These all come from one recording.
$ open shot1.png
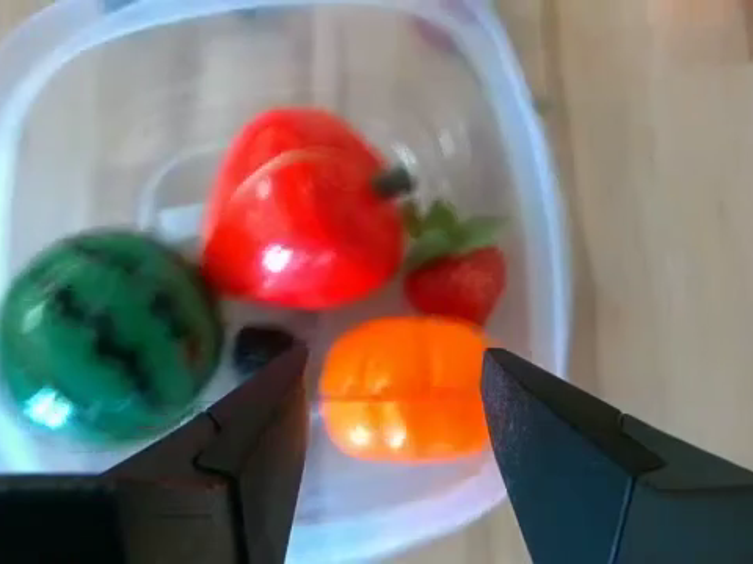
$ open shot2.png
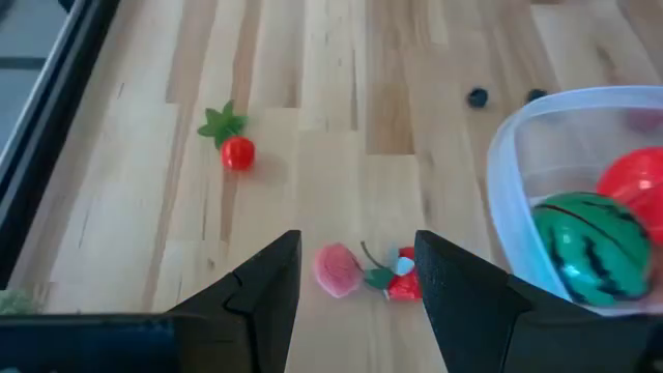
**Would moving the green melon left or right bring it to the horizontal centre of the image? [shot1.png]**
Right.

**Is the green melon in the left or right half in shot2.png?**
Right.

